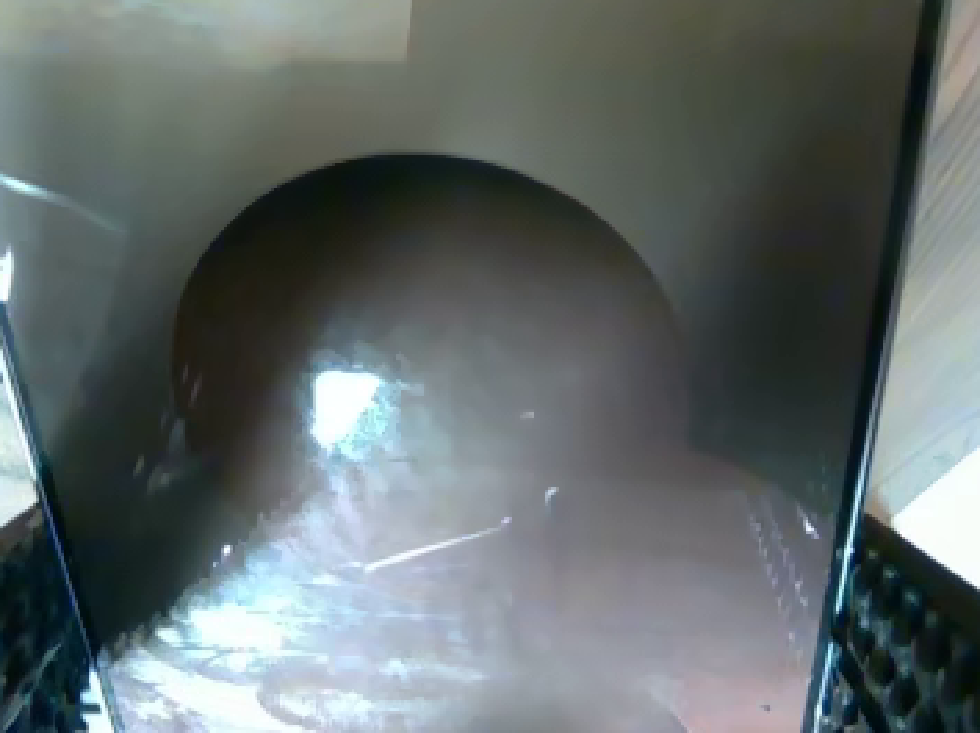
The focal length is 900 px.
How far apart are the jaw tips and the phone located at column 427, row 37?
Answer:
Around 55 millimeters
